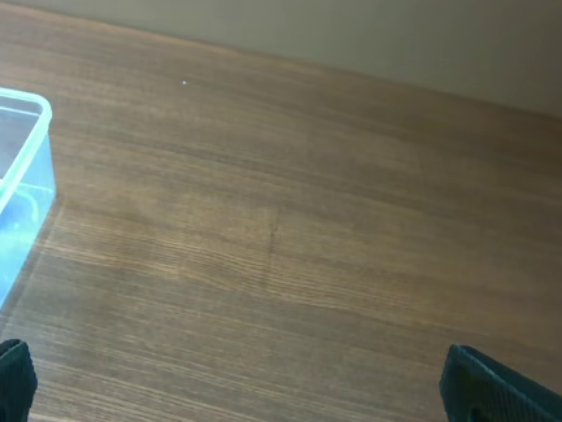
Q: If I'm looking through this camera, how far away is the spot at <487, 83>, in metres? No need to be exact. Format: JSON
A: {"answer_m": 0.65}
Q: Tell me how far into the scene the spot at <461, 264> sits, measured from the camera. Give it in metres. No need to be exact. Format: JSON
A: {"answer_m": 0.44}
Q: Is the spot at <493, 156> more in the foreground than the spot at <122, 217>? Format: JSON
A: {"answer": false}
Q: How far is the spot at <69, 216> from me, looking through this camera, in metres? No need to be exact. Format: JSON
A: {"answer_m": 0.36}
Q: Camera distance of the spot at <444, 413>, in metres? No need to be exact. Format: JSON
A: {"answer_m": 0.33}
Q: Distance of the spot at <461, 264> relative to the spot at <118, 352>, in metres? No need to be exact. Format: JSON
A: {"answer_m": 0.33}
